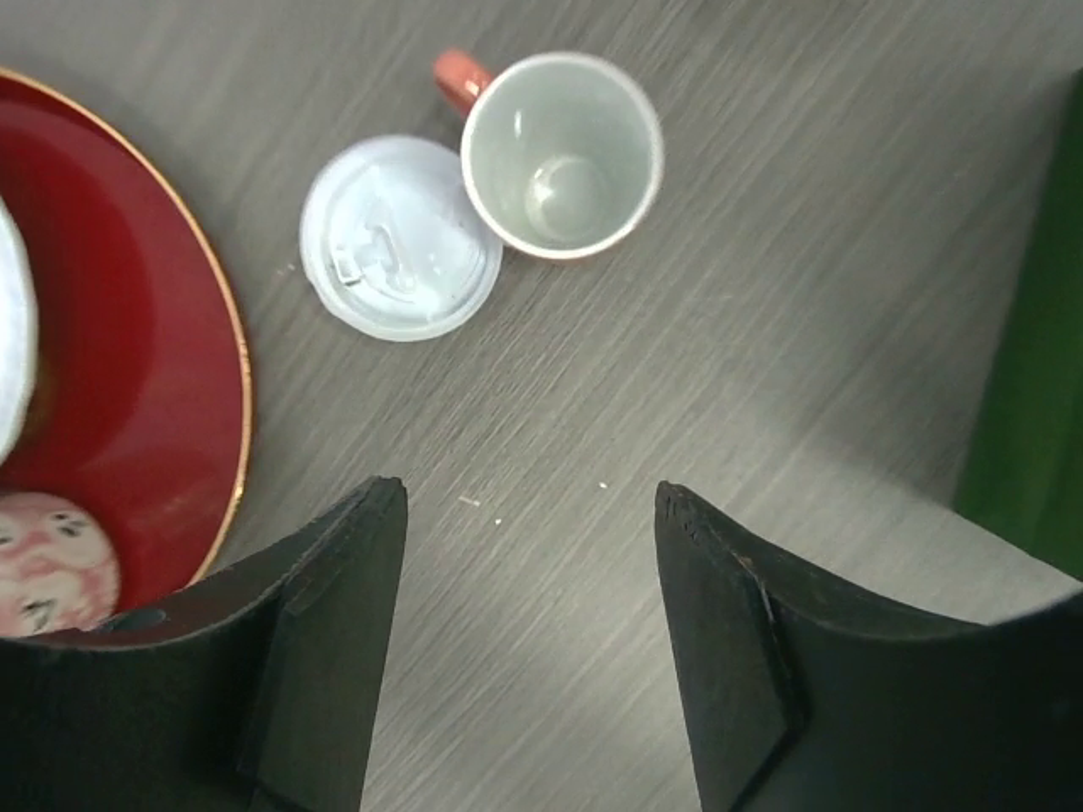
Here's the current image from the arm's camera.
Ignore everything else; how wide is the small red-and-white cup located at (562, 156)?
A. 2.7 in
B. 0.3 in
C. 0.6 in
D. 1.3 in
A. 2.7 in
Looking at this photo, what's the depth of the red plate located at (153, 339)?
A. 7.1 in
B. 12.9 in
B. 12.9 in
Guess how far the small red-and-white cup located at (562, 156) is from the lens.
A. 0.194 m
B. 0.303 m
B. 0.303 m
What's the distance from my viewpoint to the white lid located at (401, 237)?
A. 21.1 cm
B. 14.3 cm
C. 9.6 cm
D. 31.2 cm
D. 31.2 cm
